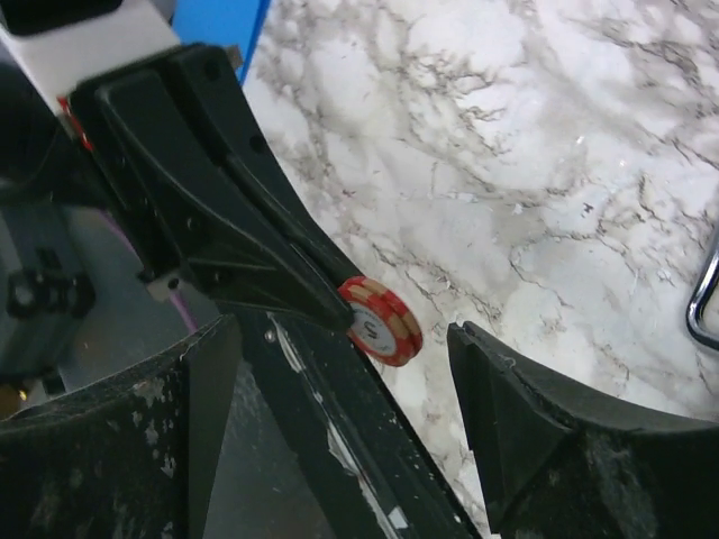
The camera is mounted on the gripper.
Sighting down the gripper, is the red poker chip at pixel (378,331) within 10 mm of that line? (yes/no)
No.
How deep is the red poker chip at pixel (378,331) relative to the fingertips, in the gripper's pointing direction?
Still 0.013 m.
